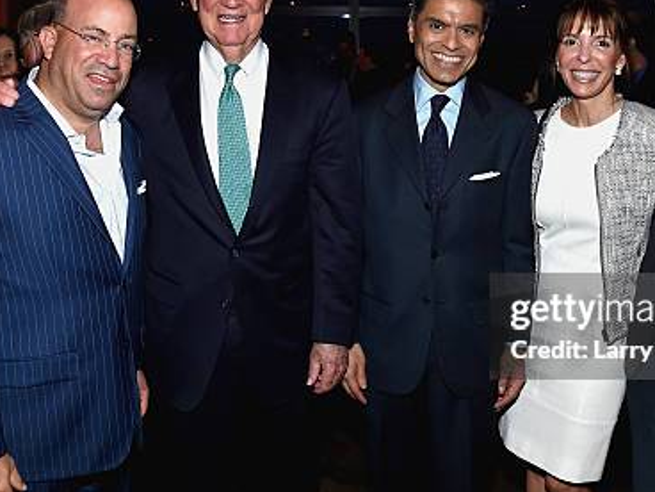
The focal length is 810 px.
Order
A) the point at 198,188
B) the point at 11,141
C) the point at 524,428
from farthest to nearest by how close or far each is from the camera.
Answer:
the point at 524,428, the point at 198,188, the point at 11,141

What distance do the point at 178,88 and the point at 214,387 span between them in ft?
2.47

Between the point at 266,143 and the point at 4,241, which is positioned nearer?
the point at 4,241

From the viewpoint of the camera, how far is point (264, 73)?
209 cm

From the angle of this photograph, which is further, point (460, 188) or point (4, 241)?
point (460, 188)

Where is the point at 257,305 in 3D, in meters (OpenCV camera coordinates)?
(-0.17, 0.15, 2.05)

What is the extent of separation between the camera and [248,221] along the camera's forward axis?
6.53 ft

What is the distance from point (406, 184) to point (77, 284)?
0.85m

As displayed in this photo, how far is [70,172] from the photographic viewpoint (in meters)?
1.68

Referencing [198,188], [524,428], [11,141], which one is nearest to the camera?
[11,141]

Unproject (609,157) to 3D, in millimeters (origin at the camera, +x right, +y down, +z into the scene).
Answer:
(736, -229, 2054)

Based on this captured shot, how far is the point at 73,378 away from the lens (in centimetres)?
175

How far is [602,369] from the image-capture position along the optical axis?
7.13ft

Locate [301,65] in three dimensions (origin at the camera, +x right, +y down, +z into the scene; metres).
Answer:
(-0.07, -0.47, 2.10)

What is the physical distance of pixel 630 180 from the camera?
6.65ft

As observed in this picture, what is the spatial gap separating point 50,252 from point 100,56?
1.39 feet

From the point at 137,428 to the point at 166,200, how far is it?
541 mm

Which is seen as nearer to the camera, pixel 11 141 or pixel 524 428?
pixel 11 141

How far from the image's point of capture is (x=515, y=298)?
2.18 m

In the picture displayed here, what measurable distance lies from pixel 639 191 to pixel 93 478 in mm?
1485

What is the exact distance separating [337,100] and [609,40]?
0.76 meters

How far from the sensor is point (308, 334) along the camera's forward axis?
2150 millimetres

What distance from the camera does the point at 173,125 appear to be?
2005 mm
